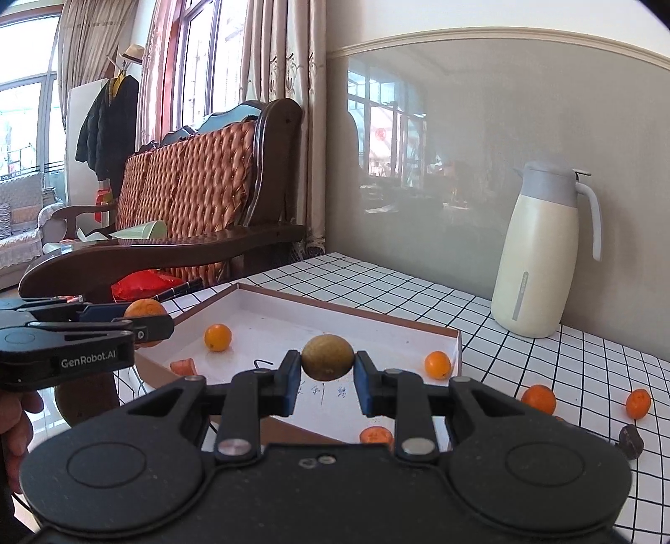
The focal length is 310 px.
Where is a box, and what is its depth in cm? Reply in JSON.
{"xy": [318, 309], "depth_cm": 42.8}
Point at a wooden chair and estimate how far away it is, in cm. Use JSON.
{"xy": [201, 197], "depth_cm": 85.7}
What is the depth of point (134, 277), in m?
0.79
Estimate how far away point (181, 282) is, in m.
0.85
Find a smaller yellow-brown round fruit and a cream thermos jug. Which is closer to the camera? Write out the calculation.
Smaller yellow-brown round fruit: pixel (328, 357), depth ≈ 13.5 cm
Cream thermos jug: pixel (540, 255), depth ≈ 38.3 cm
Comparison: 13.5 < 38.3
Closer: smaller yellow-brown round fruit
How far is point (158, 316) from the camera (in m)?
0.20
